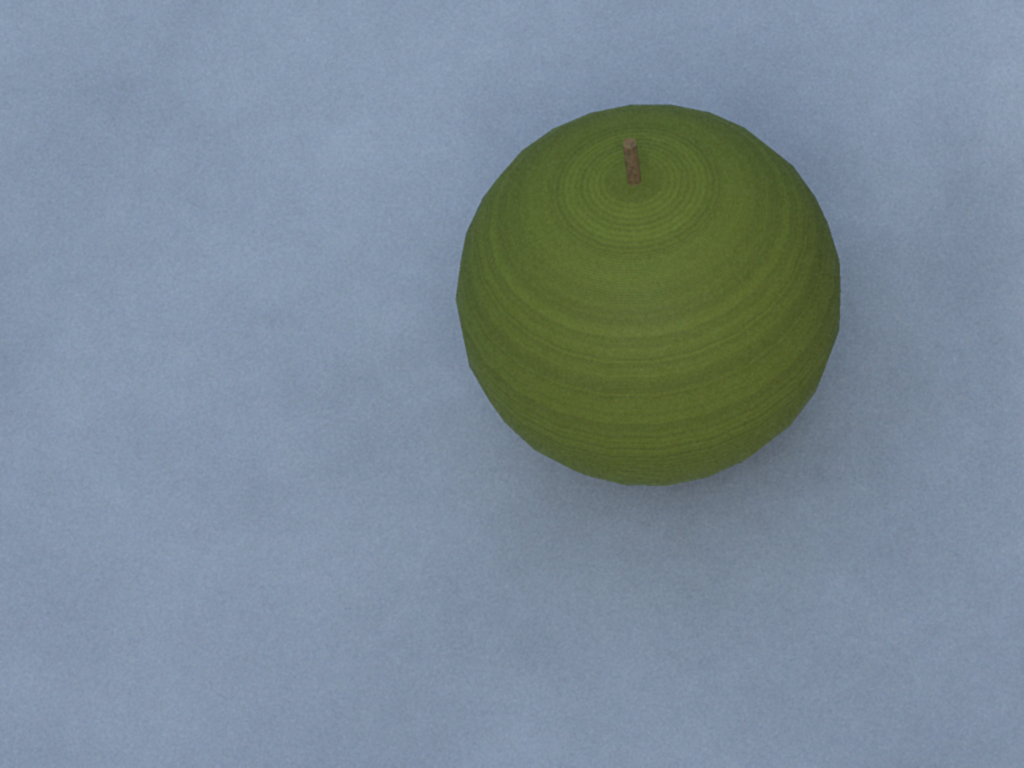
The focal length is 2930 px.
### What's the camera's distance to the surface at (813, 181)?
61 cm

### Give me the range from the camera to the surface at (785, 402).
54 cm

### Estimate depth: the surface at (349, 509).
57 cm

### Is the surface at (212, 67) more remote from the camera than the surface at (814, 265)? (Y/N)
Y

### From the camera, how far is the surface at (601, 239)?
52 cm

